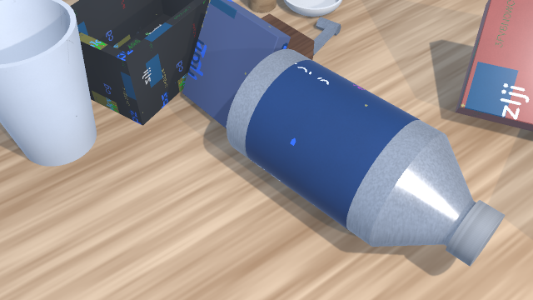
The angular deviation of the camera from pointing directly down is 41 deg.
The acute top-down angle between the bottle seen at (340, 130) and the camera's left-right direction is 43 deg.
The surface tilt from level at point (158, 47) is 90 deg.
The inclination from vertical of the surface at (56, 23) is 7 deg.
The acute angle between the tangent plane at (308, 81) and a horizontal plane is 1 deg.
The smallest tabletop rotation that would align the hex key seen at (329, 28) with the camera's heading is 34 deg.
